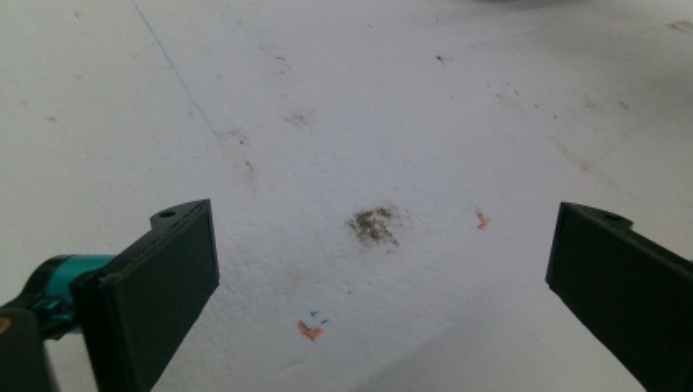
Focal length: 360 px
### In three-dimensional space, how far apart are the stained white mat seen at (360, 123) and point (79, 105)?
The real-world distance between the stained white mat seen at (360, 123) and point (79, 105) is approximately 13.8 cm.

### the depth at the stained white mat seen at (360, 123)?
From the viewpoint of this photo, the stained white mat seen at (360, 123) is 19.7 cm away.

### What depth would a depth sensor at the camera report for point (79, 105)?
The camera is separated from point (79, 105) by 16.7 cm.

### Please report the distance between the lens and point (160, 360).
From the viewpoint of this photo, point (160, 360) is 6.8 cm away.

